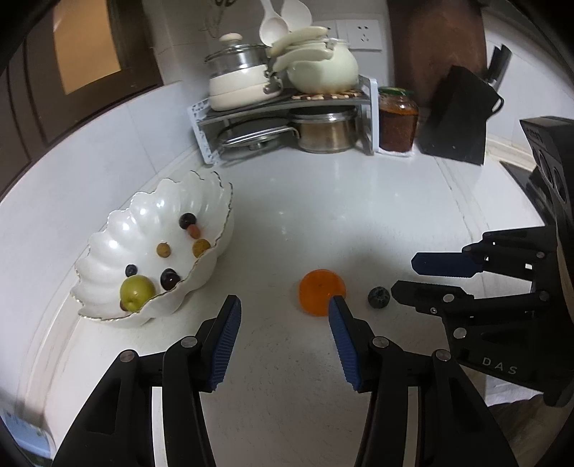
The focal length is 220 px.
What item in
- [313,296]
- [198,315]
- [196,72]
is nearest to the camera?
[313,296]

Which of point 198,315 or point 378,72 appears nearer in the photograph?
point 198,315

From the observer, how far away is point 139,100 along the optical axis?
1.039 feet

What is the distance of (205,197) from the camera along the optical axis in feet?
1.085

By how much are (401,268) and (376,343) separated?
0.182 meters

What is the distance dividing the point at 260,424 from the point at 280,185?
0.360m

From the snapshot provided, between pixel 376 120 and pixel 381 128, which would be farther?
pixel 381 128

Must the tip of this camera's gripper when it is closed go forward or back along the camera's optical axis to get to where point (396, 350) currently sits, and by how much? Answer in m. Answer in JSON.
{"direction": "back", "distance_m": 0.061}

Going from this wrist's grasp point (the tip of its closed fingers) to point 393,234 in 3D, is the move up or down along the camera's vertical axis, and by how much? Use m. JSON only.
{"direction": "up", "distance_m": 0.047}

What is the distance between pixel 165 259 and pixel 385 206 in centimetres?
33.7

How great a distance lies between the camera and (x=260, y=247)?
289 millimetres

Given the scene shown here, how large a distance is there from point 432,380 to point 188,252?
1.002 feet

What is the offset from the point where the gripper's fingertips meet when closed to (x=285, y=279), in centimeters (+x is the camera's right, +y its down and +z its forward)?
(0.2, 0.5, 11.7)

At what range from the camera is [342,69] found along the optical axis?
328mm

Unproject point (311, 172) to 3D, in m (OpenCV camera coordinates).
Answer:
(0.051, -0.136, 0.405)

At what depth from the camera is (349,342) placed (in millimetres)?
80

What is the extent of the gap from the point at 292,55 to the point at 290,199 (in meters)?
0.280

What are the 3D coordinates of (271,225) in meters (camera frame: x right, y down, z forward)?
(-0.019, -0.026, 0.317)

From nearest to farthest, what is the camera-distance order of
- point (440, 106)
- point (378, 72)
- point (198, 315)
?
point (198, 315), point (440, 106), point (378, 72)

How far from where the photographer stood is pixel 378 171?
0.376 meters

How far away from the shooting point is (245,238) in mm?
307

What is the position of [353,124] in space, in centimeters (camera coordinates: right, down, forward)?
(15.3, -26.5, 42.2)

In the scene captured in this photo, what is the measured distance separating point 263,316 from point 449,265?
0.585 ft

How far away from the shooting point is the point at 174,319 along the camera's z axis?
0.231 m

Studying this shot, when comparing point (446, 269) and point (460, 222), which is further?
point (460, 222)

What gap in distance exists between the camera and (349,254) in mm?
255

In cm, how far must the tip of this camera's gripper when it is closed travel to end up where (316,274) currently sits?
7.9
